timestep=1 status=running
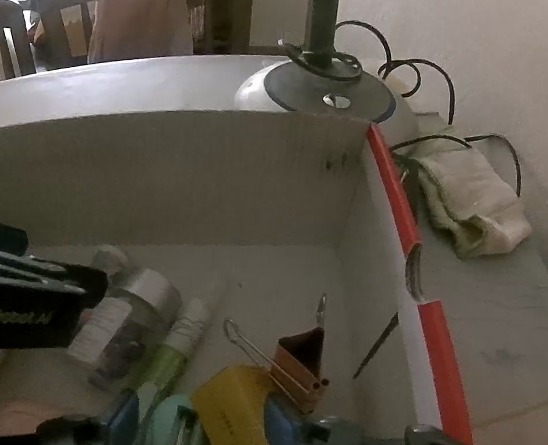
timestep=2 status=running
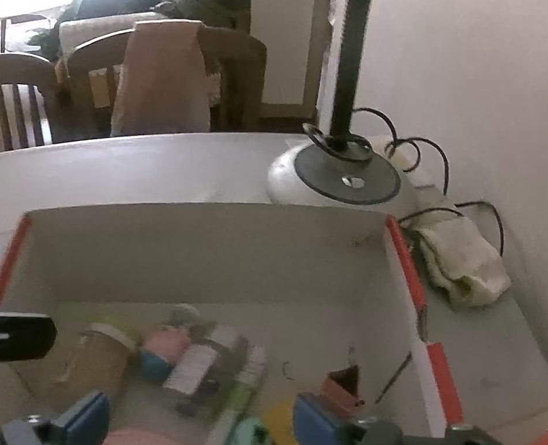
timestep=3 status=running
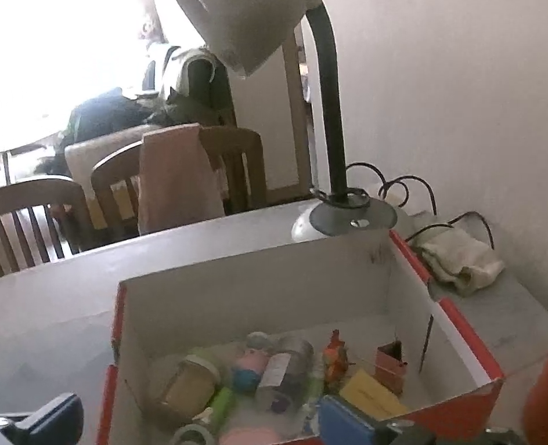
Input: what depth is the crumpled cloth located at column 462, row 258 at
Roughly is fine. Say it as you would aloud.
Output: Fifty-two centimetres.
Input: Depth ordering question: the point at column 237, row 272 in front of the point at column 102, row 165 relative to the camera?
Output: Yes.
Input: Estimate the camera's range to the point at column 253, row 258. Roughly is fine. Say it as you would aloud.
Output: Forty-one centimetres.
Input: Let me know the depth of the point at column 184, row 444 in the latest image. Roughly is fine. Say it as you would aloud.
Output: Thirty centimetres.
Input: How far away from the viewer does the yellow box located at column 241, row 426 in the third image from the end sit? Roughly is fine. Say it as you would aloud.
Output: Eighteen centimetres.
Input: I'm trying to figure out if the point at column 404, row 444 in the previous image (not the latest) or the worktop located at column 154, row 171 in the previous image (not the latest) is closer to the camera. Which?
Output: The point at column 404, row 444 in the previous image (not the latest).
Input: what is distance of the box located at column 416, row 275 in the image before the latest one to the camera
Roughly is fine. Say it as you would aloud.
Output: Twenty-seven centimetres.
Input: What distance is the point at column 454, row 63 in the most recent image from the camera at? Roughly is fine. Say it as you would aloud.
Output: Fifty-nine centimetres.
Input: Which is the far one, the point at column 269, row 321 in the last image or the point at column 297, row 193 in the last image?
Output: The point at column 297, row 193 in the last image.
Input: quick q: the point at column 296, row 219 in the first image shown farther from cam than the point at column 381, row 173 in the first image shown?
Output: Yes.
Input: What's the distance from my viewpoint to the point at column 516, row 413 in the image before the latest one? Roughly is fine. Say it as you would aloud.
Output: Thirty-one centimetres.
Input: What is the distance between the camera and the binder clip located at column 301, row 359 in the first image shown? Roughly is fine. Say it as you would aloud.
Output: Twenty centimetres.
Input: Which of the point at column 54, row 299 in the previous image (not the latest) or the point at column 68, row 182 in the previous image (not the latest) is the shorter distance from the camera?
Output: The point at column 54, row 299 in the previous image (not the latest).
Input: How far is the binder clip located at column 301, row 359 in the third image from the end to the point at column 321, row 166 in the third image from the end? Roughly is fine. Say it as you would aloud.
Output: Eleven centimetres.
